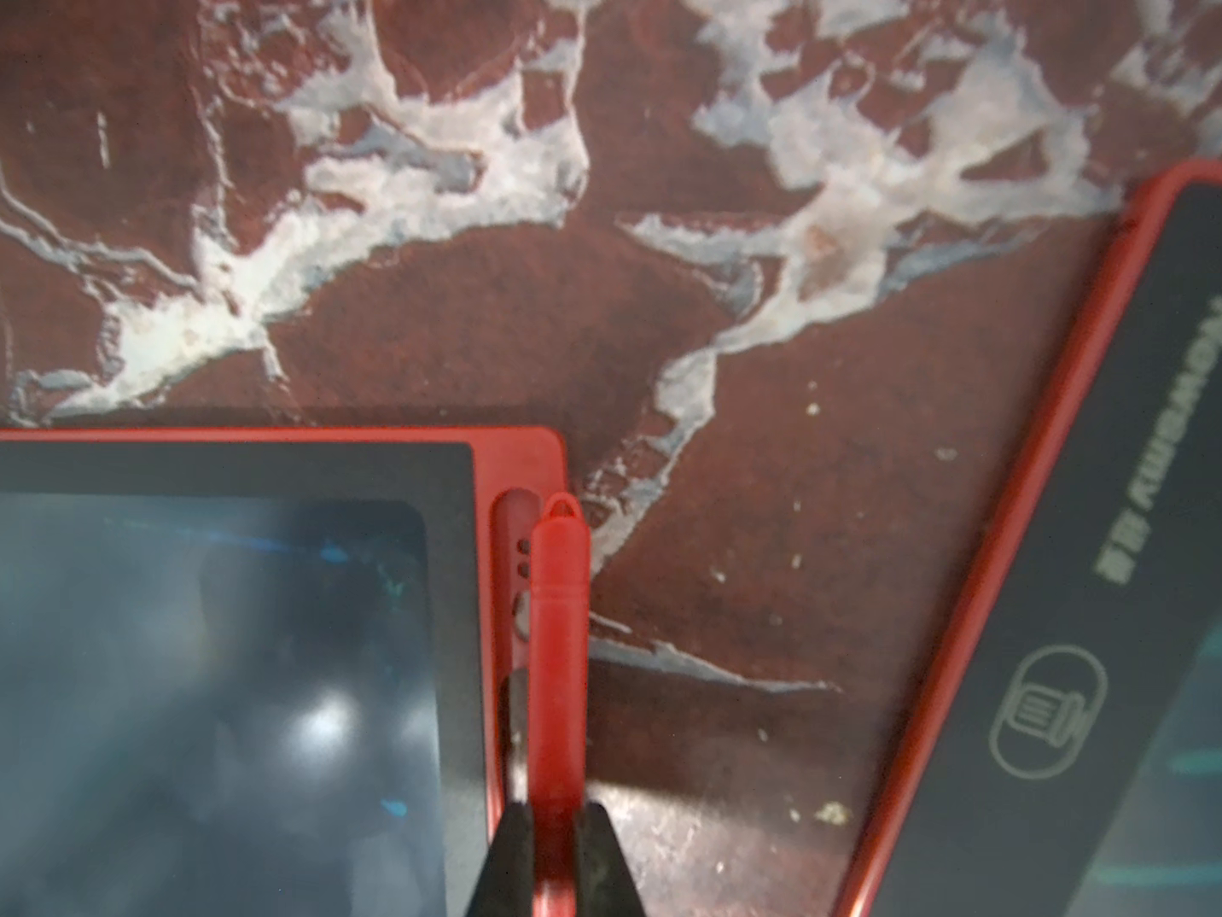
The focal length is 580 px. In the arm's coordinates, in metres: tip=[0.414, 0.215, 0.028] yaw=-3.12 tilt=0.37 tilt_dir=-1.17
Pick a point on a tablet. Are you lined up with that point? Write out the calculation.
Tablet: at (1120, 855)
Going straight down, the gripper lands at: (554, 833)
Offset right in the picture ≈ 0.088 m
Offset up in the picture ≈ 0.001 m
Picture right, in the arm's axes = (cos(yaw), sin(yaw)) = (cos(-3.12), sin(-3.12)) = (-1.000, -0.022)
Picture up, in the arm's axes = (-sin(yaw), cos(yaw)) = (0.022, -1.000)
Move = offset right × picture right + offset up × picture up = 0.088 × (-1.000, -0.022) + 0.001 × (0.022, -1.000) = (-0.088, -0.003) m
Target = tip + move = (0.414, 0.215) + (-0.088, -0.003) = (0.326, 0.212) m
Distance to move = √((-0.088)² + (-0.003)²) = 0.088 m
Lined up (within 0.02 m)? 0.088 ≥ 0.02, so no
